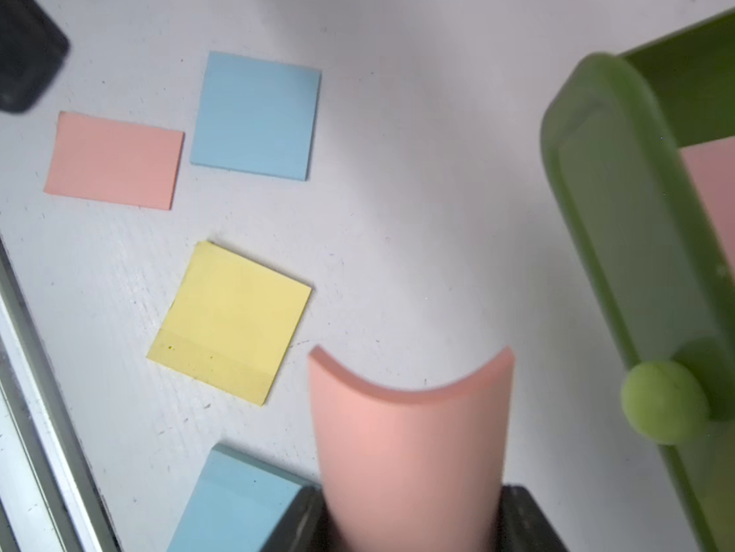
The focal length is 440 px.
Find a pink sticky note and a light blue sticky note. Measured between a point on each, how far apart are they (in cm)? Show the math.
Pink sticky note: pixel (114, 160), depth ≈ 29.1 cm
Light blue sticky note: pixel (258, 100), depth ≈ 30.8 cm
Offset in the image plane ≈ 9.9 cm
Depth offset = 30.8 − 29.1 = 1.7 cm
Total distance = √(offset in the image plane² + depth offset²) = √(9.9² + 1.7²) = 10.0 cm
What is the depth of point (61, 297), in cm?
27.6
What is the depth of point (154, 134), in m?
0.30
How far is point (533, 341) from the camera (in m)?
0.31
